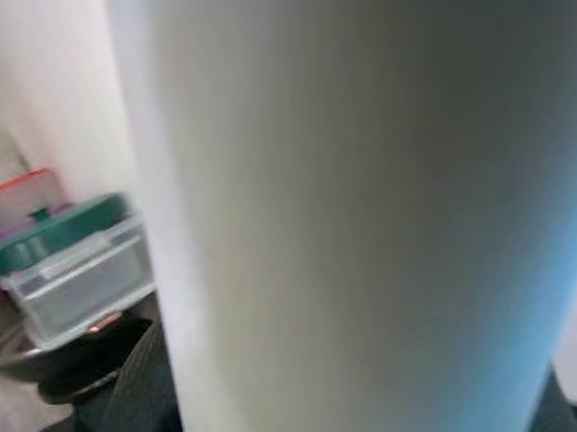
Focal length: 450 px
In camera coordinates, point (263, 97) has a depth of 4.3 cm.
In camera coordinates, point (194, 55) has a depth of 4.3 cm.
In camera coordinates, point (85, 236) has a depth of 82.8 cm.
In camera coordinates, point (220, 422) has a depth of 6.1 cm.
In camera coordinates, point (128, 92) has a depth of 4.8 cm.
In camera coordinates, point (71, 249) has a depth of 80.7 cm.
